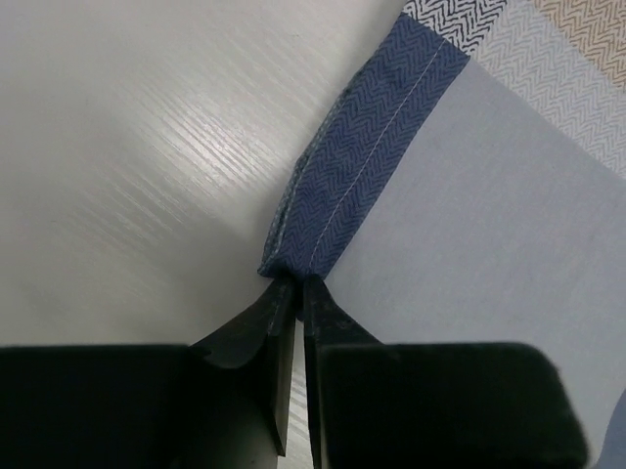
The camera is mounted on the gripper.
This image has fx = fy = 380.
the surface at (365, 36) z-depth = 15 centimetres.
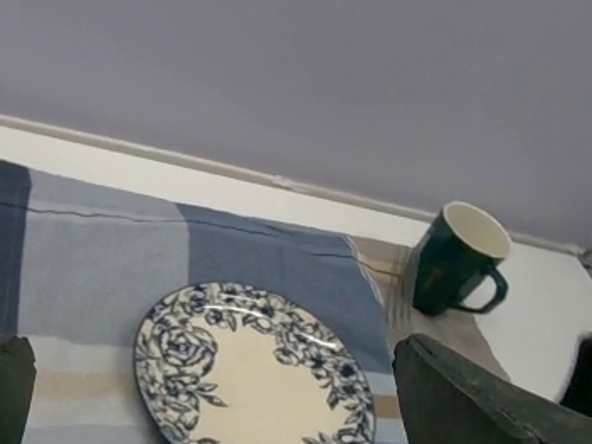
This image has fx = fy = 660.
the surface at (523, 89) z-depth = 84 centimetres.
